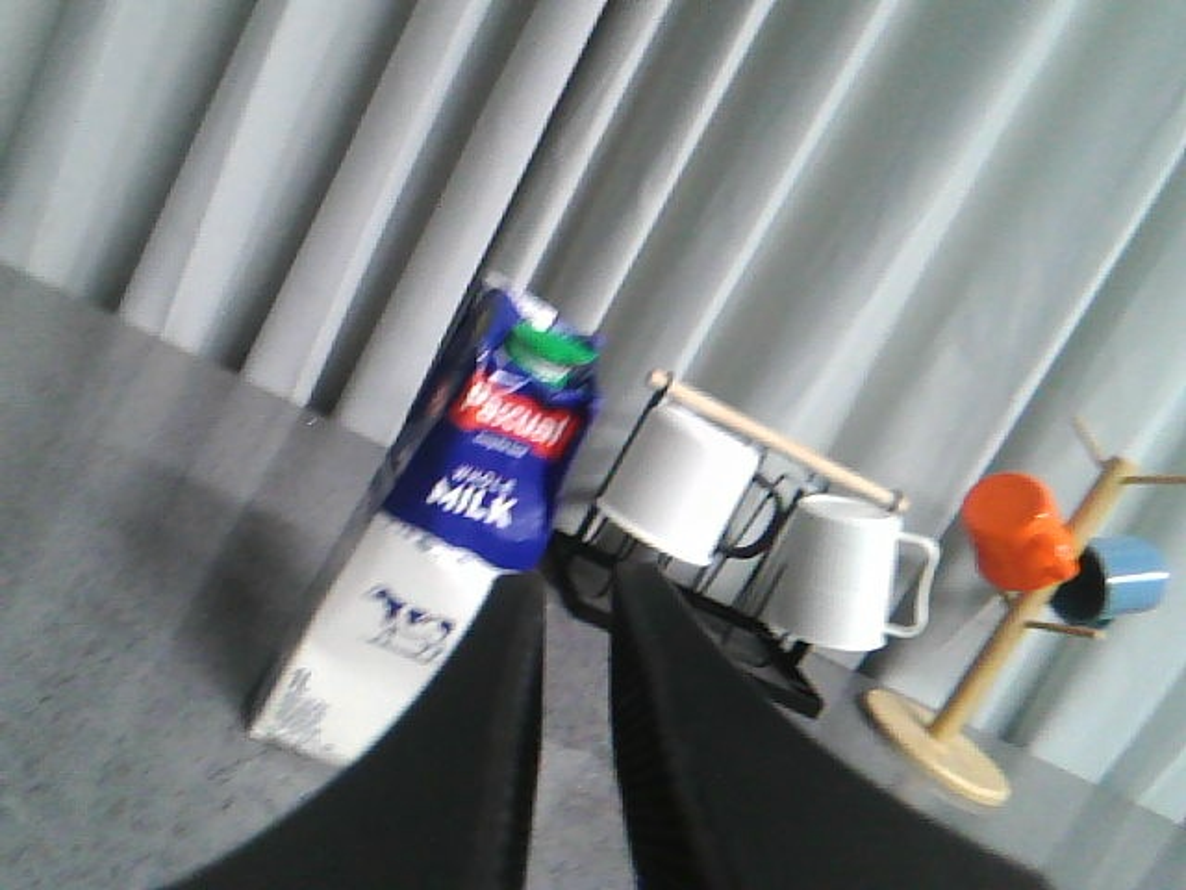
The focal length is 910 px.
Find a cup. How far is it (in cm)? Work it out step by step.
Position in the image: (829, 601)
Endpoints: (834, 648), (878, 508)
Span in pixels = √((878 - 834)² + (648 - 508)²) = 147 px
Physical span ≈ 10.9 cm
Depth = focal length × physical span / span in pixels = 910 × 10.9 / 147 = 67.5 cm
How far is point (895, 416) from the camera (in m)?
0.865
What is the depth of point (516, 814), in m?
0.075
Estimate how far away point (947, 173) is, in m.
0.786
